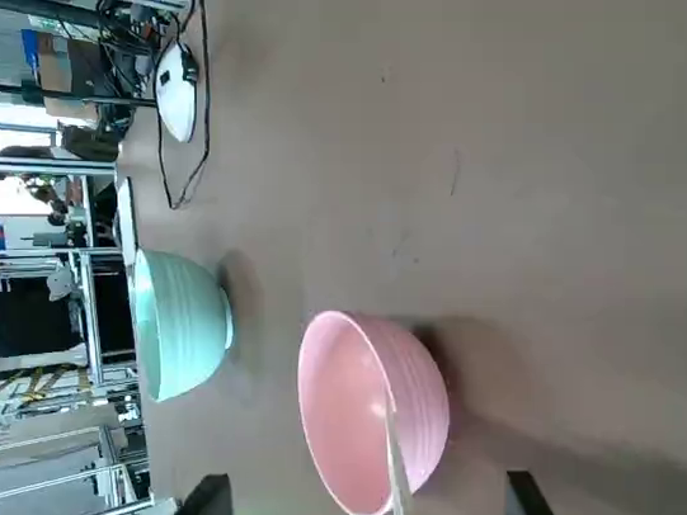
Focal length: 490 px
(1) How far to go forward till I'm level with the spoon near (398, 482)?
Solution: The spoon near (398, 482): 32 mm.
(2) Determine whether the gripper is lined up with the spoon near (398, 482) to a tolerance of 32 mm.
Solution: Yes
